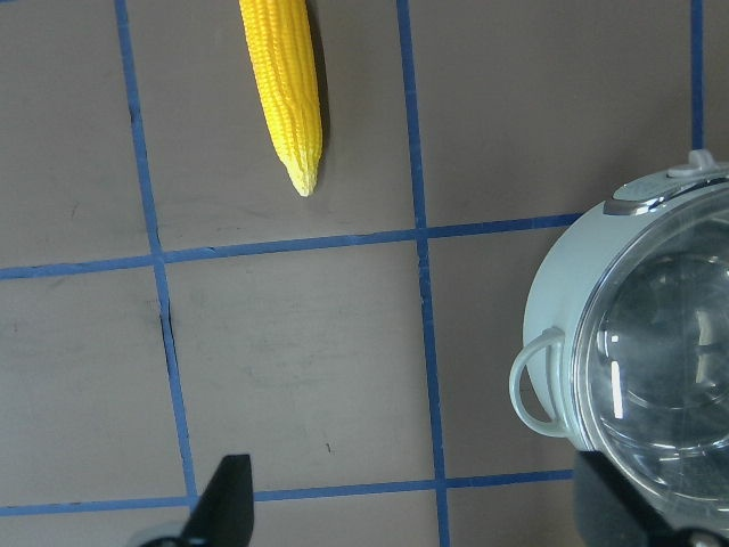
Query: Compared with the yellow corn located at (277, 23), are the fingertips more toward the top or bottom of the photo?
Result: bottom
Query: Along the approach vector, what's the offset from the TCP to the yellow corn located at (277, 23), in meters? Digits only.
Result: 0.265
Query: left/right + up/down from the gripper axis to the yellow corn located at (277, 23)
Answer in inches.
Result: left: 3.2, then up: 8.8
